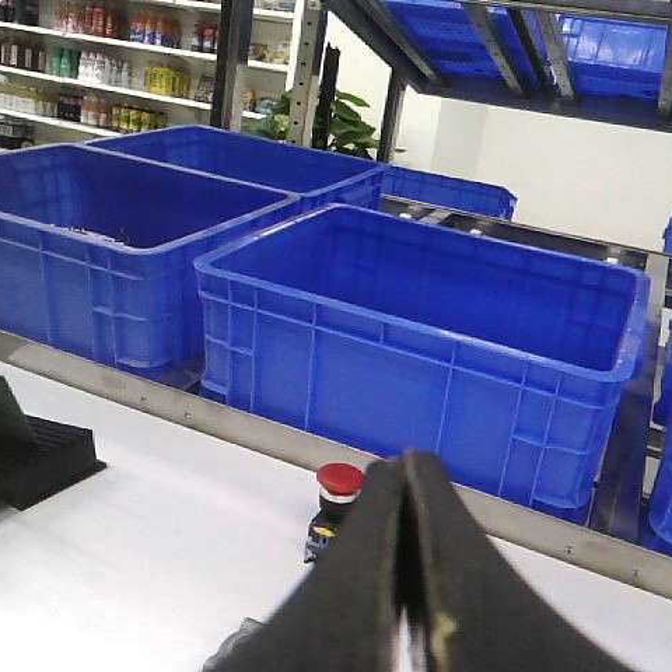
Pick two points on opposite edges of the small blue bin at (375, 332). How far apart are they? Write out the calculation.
Physical span ≈ 40.3 cm
Edges: (200, 293), (617, 397)
Apparent span = √((617 − 200)² + (397 − 293)²) = 430 px
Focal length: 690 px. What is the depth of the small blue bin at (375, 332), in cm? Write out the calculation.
Depth = focal length × physical span / apparent span = 690 × 40.3 / 430 = 64.7 cm
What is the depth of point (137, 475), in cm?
63.3
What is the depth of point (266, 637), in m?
0.067
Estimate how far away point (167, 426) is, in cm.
73.1
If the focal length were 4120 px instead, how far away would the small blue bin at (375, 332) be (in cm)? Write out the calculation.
Depth = focal length × physical span / apparent span = 4120 × 40.3 / 430 = 386.1 cm
